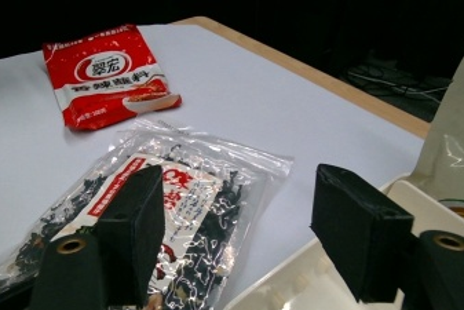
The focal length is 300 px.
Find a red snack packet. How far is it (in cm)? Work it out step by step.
Location: (106, 76)
Opposite edges: (56, 90), (155, 62)
Apparent size = sqrt((155 - 56)^2 + (90 - 62)^2) = 103 px
Real size ≈ 15.0 cm
Depth = focal length * real size / apparent size = 300 * 15.0 / 103 = 43.7 cm
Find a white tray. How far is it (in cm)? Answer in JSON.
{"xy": [299, 299], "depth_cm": 22.5}
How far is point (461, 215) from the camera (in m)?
0.219
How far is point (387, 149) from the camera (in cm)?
35.4
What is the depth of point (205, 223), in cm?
25.3
